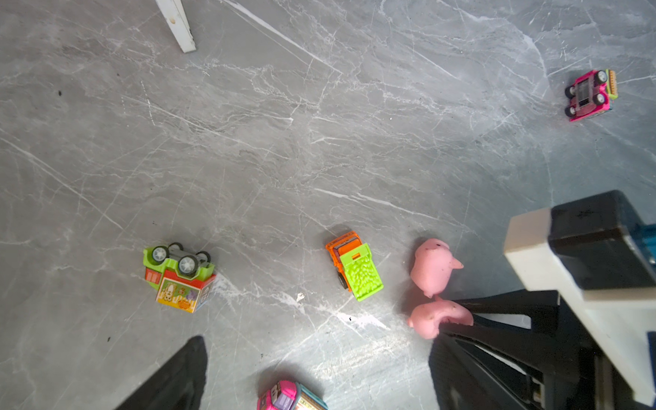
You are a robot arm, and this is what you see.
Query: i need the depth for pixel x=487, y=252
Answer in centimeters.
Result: 25.6
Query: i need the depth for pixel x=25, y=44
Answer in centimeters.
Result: 20.9
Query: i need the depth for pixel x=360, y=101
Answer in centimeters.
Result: 25.4
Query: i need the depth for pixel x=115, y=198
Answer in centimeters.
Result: 20.5
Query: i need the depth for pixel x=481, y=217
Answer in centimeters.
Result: 26.0
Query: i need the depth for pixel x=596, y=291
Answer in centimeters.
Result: 11.6
